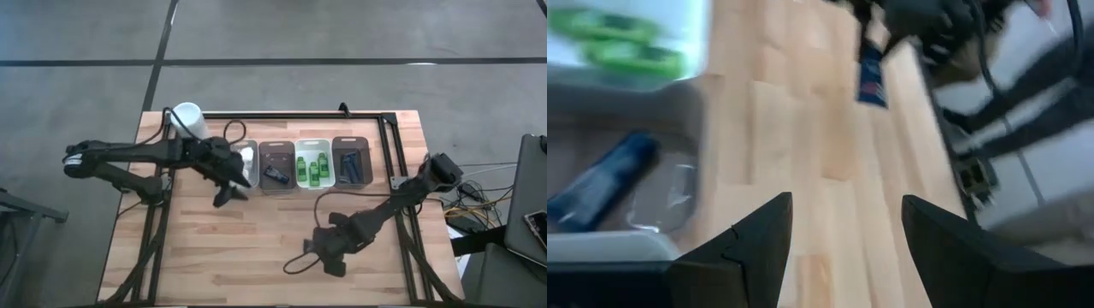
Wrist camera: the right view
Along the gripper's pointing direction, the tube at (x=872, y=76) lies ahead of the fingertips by 28 cm.
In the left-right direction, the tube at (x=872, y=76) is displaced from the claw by 5 cm to the right.
